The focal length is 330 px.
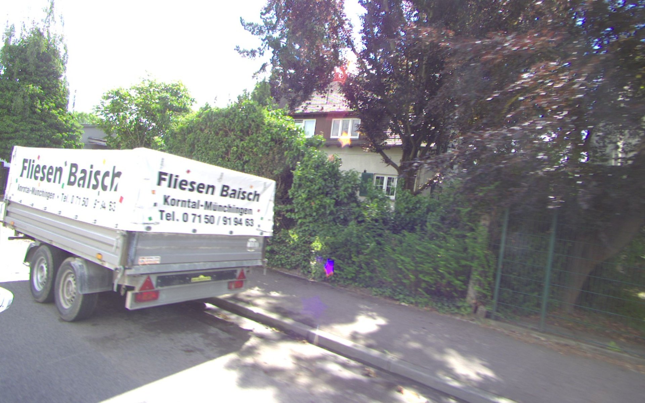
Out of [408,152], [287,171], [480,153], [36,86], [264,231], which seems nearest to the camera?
[264,231]

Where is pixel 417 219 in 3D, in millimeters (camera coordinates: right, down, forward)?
(1854, 180, 6597)

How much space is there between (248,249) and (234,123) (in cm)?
422

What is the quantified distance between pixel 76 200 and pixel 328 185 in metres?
4.03

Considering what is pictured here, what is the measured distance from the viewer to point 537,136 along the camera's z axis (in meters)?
3.78

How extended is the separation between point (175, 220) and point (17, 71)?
750 inches

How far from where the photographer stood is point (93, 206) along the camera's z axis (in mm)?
3247

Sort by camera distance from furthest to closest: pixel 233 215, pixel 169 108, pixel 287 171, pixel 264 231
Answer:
pixel 169 108, pixel 287 171, pixel 264 231, pixel 233 215

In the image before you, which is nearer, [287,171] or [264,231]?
[264,231]

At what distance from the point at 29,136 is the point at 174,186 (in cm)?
1771

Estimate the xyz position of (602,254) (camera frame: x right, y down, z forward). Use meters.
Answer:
(4.21, 0.63, 5.01)

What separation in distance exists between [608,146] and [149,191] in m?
5.60

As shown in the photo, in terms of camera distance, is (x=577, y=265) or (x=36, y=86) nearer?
(x=577, y=265)

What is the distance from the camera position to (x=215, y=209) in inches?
143

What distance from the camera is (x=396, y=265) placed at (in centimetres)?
582

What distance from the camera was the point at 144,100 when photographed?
1190 cm

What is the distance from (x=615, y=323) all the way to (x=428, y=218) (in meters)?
3.21

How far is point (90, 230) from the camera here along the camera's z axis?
3.26 metres

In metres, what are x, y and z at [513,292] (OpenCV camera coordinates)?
(3.12, 1.30, 5.47)

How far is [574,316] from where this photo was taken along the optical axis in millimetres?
5186

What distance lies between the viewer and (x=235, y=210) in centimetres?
391

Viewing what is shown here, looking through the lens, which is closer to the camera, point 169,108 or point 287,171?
point 287,171

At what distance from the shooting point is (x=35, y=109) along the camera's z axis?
52.0 feet
